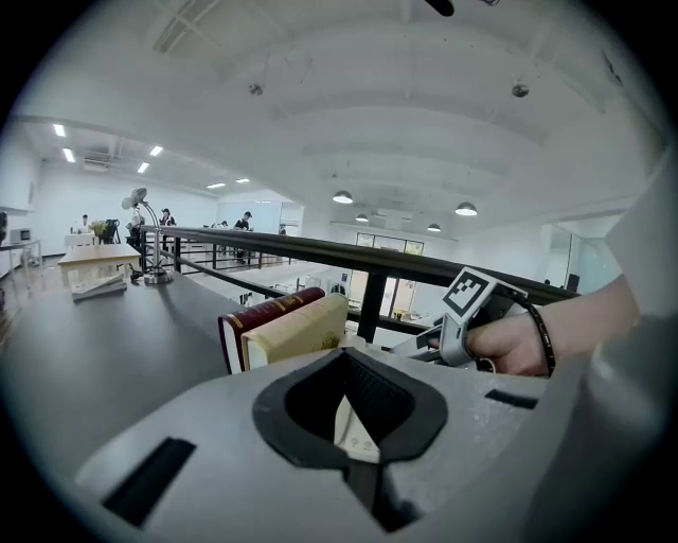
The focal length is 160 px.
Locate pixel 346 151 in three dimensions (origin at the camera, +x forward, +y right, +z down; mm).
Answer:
(3492, 151, -3029)

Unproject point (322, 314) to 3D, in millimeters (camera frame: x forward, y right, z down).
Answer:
(245, -29, 69)

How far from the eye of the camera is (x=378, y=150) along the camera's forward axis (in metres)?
3.27

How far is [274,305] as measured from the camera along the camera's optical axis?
23.5 cm

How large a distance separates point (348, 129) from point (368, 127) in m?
0.44

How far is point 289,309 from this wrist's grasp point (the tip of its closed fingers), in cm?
16.5

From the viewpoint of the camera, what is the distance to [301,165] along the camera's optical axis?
157.75 inches

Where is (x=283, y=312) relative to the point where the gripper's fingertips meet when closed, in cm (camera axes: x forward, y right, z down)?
(12.5, -9.7, 1.1)

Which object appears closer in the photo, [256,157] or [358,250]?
[358,250]

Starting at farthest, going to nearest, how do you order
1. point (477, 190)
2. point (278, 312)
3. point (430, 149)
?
point (477, 190), point (430, 149), point (278, 312)

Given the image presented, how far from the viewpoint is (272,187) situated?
3.77 m

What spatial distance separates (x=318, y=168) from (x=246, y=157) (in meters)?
2.21

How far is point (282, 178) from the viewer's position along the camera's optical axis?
3851 mm

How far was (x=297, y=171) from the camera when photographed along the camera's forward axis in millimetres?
4030

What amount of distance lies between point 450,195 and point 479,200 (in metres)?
0.94

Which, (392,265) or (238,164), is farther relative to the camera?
(238,164)

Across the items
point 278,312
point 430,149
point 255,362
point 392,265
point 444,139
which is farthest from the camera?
point 430,149

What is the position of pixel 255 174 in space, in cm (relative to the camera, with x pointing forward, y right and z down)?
(316.8, -199.6, -226.7)

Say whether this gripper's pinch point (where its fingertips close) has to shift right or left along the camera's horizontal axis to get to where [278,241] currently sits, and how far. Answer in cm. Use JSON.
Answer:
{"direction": "left", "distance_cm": 23.9}

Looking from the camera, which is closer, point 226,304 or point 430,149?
point 226,304

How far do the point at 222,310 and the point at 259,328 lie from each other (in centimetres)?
44.9

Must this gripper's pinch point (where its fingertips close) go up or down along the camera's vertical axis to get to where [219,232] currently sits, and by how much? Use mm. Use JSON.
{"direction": "up", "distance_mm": 239}

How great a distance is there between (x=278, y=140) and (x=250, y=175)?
41.34 inches

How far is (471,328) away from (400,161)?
15.078ft

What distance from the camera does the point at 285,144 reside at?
10.484ft

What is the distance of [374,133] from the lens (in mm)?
2792

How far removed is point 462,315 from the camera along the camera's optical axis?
0.15 meters
